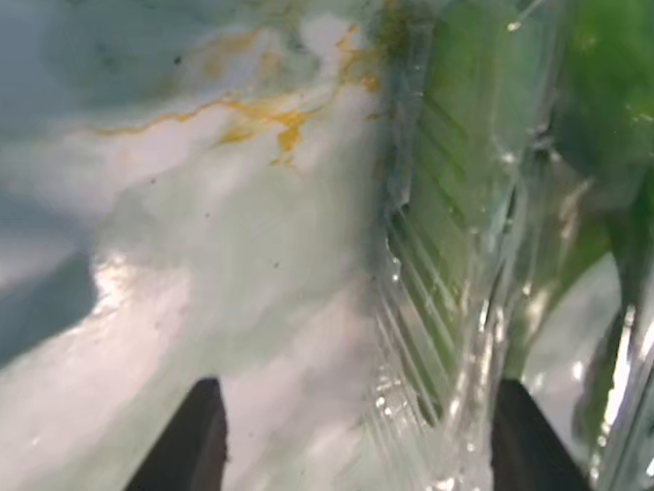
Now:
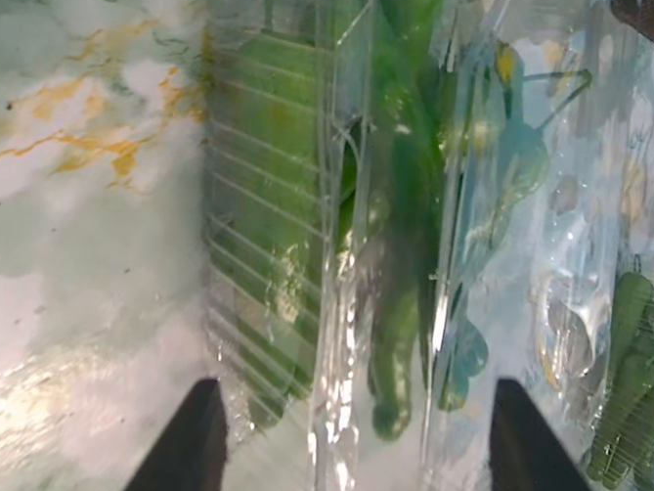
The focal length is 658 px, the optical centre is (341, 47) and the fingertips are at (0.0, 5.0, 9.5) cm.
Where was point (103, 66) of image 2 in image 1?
[282, 15]
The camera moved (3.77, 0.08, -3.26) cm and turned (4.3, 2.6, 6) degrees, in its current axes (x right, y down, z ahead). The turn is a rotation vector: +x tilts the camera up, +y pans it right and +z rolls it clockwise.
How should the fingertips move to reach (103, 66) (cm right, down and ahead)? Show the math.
Match in image 1: (282, 15)
Lens distortion: small
Without the rotation = (282, 15) rotated by (-4.3, -2.6, -6) degrees = (251, 72)
Parallax in x = 251 - 103 = 148 px
Pixels from centre = 251 - 341 = -90 px
Depth = (focal length * move right - pixels from centre * move ahead) / parallax = (658 * 3.77 - (-90) * (-3.26)) / 148 = (2480.66 - 293.4) / 148 = 2187.26 / 148 = 14.8 cm
Right of the camera = (x - centre x) * depth / focal length = (103 - 341) * 14.8 / 658 = -5.4 cm
Down from the camera = (y - centre y) * depth / focal length = (66 - 47) * 14.8 / 658 = 0.4 cm
From the fingertips = (right, down, depth) - fingertips = (-5.4, 0.4, 14.8) - (0.0, 5.0, 9.5) = (-5.4, -4.6, 5.3) cm
Between the fingers? no
